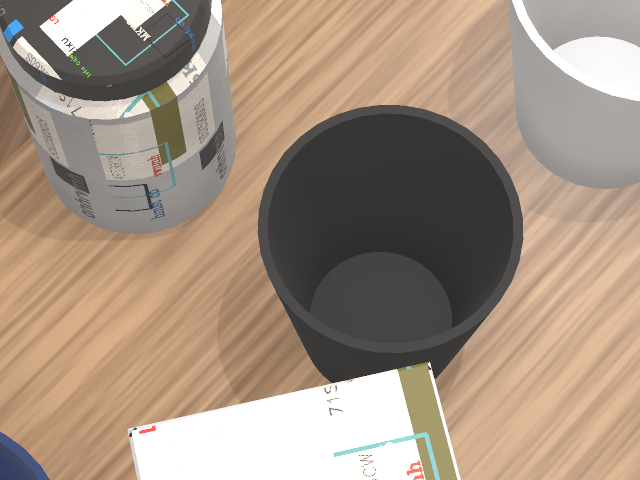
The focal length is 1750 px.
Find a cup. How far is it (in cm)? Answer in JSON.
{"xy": [388, 238], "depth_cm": 61.2}
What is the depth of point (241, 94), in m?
0.647
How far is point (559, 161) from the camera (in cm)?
61.9
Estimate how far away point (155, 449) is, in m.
0.383
